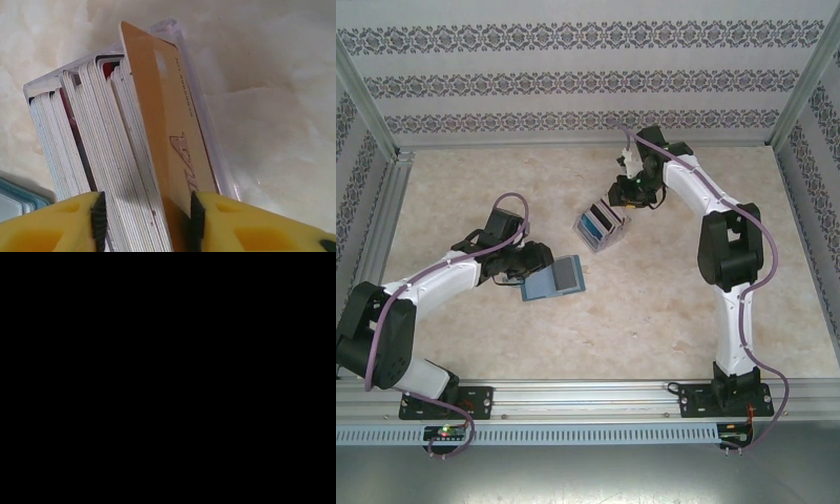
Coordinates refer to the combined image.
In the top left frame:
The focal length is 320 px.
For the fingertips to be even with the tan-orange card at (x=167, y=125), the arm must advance 1.7 cm.
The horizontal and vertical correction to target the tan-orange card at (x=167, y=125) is 0.6 cm to the right and 1.8 cm up.
